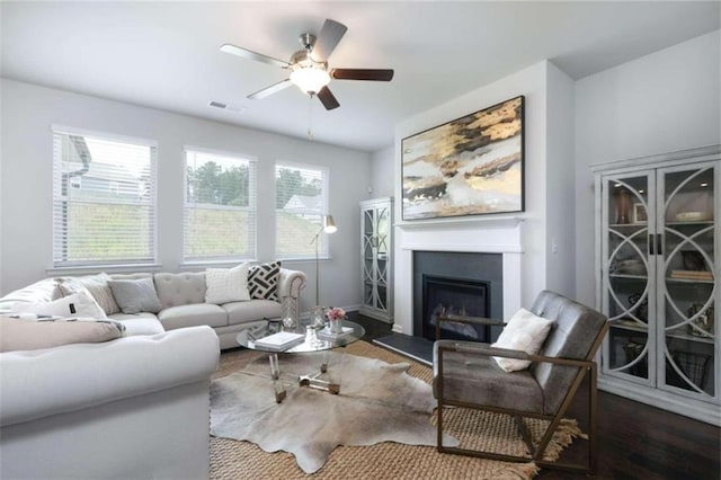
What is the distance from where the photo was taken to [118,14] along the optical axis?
7.23 ft

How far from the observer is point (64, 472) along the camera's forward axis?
3.83 ft

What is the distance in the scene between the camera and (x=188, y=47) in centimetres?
259

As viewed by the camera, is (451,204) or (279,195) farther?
(279,195)

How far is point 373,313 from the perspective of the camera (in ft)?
17.1

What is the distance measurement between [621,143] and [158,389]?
3792mm

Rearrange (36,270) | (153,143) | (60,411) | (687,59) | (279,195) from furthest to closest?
1. (279,195)
2. (153,143)
3. (36,270)
4. (687,59)
5. (60,411)

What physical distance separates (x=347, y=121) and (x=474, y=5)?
2.27 meters

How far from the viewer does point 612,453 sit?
188cm

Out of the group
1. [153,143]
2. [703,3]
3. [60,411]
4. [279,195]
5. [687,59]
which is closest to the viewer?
[60,411]

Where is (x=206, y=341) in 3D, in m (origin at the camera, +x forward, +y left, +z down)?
(1.38, 0.65, 0.43)

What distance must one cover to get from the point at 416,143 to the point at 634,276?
2.53m

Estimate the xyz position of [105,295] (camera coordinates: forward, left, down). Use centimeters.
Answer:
(312, 245, 54)

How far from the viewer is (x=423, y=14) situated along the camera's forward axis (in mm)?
2215

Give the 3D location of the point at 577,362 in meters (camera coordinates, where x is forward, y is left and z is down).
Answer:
(1.69, -1.13, 0.64)

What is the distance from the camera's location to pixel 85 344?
1251 mm

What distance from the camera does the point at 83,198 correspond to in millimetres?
3520

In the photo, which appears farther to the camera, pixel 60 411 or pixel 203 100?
pixel 203 100

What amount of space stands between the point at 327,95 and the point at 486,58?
4.58ft

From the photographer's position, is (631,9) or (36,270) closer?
(631,9)

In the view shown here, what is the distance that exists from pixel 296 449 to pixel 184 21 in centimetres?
291

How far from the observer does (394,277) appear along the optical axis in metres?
4.44

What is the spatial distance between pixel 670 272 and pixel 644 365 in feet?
2.43
